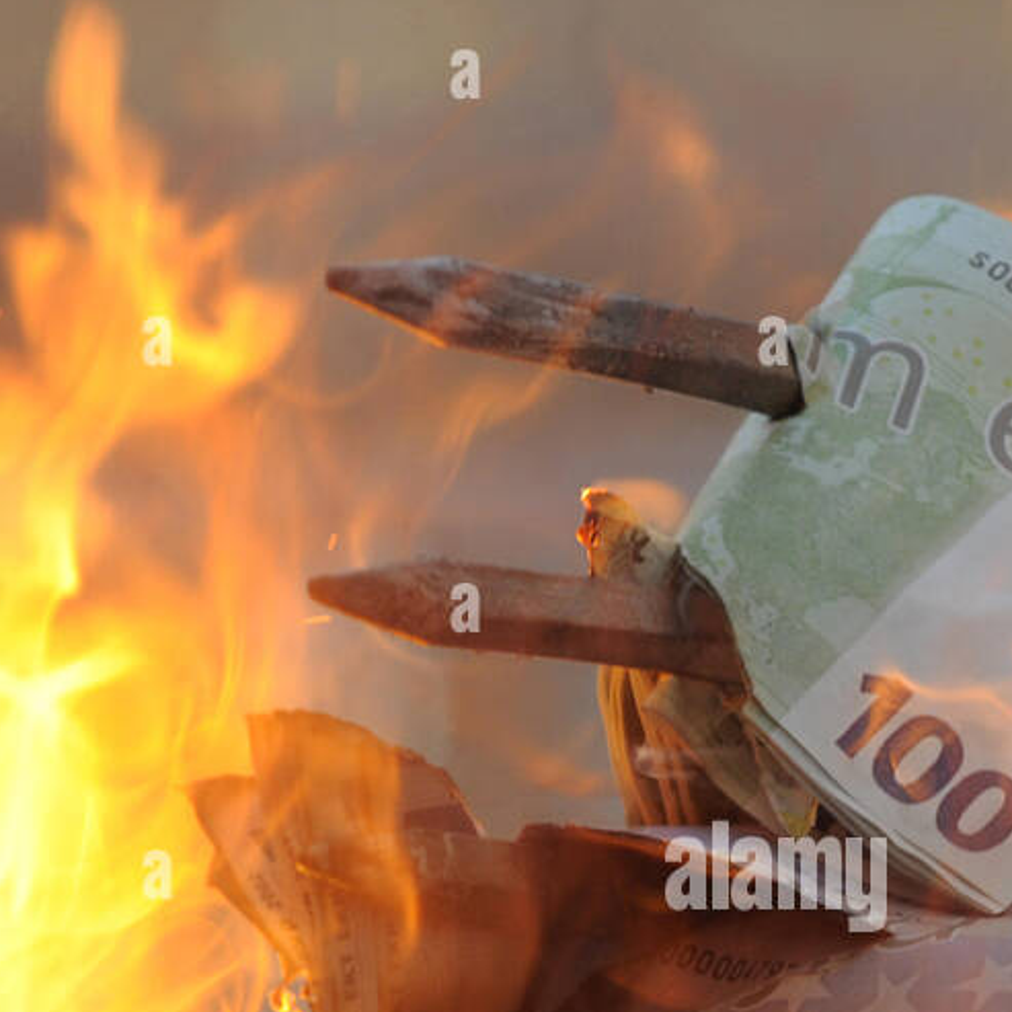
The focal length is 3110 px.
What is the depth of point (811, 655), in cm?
45.8
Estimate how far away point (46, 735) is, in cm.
53.3
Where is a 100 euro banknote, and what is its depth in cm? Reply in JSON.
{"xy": [998, 551], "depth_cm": 46.9}
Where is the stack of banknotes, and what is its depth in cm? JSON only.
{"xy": [811, 1008], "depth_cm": 44.0}
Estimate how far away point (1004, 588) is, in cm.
46.8
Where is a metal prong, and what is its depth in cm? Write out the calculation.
Pixel: (571, 329)
Edge pixels: (331, 269), (801, 386)
Size in pixels = √((801 − 331)² + (386 − 269)²) = 484 px
Real size ≈ 6.9 cm
Distance = focal length × real size ÷ size in pixels = 3110 × 6.9 ÷ 484 = 44.3 cm
